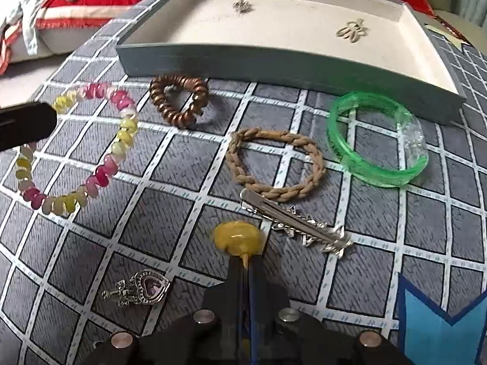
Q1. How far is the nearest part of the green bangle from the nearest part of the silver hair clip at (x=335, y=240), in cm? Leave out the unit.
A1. 3.1

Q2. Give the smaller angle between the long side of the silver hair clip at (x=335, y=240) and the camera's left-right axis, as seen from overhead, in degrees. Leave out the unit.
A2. 24

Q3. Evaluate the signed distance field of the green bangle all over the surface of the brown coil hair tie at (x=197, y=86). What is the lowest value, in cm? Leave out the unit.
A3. 7.6

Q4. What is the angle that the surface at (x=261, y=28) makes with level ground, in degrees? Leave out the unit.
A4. 0

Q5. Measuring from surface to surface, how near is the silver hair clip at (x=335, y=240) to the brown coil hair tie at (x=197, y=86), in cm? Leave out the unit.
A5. 5.5

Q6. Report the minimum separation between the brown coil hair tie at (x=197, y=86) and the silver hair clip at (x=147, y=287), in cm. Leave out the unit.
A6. 9.1

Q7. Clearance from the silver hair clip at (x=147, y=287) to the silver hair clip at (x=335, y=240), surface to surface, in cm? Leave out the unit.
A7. 5.6

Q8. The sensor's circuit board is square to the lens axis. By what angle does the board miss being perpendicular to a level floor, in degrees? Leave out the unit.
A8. 60

